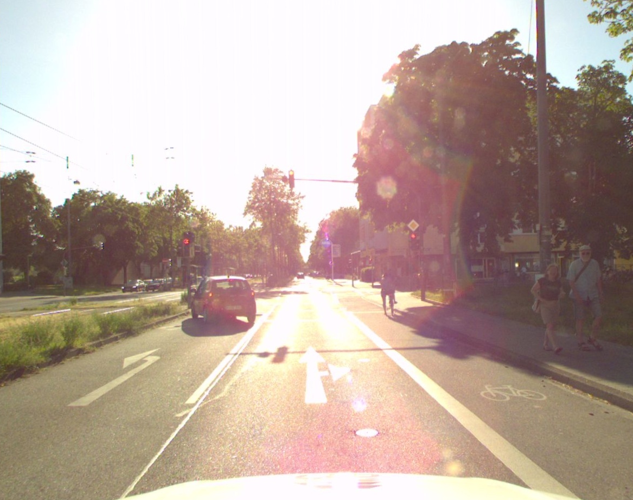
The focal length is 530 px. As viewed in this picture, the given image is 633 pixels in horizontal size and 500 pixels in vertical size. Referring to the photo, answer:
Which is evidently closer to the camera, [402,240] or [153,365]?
[153,365]

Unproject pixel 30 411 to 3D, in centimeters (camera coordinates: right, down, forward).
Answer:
(-333, 186, 616)

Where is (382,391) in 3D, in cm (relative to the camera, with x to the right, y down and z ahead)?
(87, 182, 677)

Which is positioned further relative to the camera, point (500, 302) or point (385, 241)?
point (385, 241)

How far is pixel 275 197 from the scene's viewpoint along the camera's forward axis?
6396cm

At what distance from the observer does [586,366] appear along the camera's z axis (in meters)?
7.47

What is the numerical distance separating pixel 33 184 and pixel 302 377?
269 ft

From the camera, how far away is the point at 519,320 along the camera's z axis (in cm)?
1374

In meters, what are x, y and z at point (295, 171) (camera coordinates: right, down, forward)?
(-0.90, -3.51, 24.14)

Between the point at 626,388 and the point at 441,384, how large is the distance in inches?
87.9

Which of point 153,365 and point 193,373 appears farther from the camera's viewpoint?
point 153,365

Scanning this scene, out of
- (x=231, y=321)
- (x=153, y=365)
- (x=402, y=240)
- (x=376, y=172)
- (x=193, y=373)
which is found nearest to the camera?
(x=193, y=373)

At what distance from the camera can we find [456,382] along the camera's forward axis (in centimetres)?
722

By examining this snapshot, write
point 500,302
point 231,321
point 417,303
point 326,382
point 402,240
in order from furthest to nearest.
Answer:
1. point 402,240
2. point 417,303
3. point 500,302
4. point 231,321
5. point 326,382

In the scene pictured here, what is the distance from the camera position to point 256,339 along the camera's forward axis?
12.1 m

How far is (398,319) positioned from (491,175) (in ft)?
31.5

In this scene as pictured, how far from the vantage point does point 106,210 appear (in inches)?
3131

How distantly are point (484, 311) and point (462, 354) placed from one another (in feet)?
23.6

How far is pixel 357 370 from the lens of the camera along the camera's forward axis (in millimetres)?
8305

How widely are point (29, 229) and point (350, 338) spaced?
7520cm

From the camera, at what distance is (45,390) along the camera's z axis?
7.19m

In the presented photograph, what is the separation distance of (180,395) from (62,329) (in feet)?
16.5

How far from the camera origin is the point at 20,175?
76.4 meters
